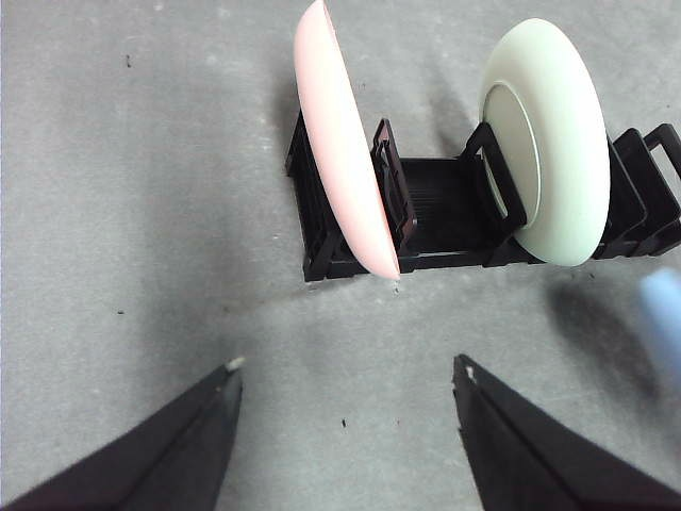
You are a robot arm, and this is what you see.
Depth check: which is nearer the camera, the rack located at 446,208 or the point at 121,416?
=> the point at 121,416
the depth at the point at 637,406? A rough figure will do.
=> 43 centimeters
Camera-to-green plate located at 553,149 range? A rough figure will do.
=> 32 centimeters
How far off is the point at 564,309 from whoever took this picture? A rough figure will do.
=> 46 centimeters
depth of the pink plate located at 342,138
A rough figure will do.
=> 27 centimeters
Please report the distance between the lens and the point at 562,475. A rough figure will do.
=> 7 centimeters
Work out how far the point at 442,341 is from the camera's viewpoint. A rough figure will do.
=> 41 centimeters
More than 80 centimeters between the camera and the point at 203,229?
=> no
